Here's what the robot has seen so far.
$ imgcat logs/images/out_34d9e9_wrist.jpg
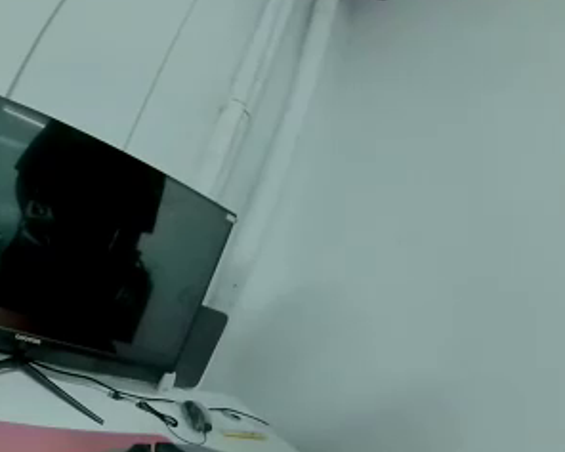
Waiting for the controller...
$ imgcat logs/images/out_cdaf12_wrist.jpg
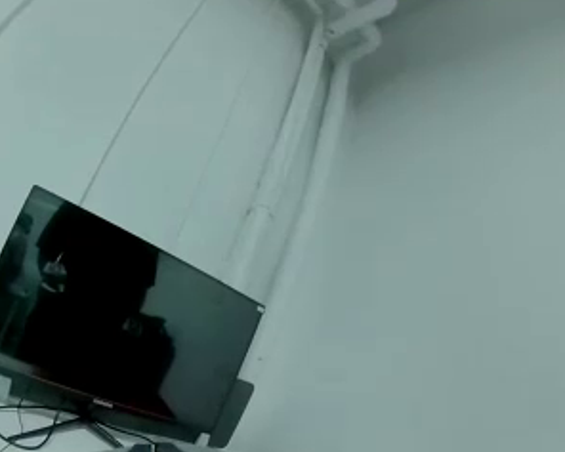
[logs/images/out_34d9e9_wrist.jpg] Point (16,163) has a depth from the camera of 0.315m.
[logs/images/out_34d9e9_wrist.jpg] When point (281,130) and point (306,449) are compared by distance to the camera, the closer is point (306,449).
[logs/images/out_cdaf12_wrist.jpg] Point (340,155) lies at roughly 1.577m from the camera.
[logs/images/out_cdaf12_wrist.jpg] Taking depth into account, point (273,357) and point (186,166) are 0.778m apart.
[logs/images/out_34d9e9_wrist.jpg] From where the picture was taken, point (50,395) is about 0.337m away.
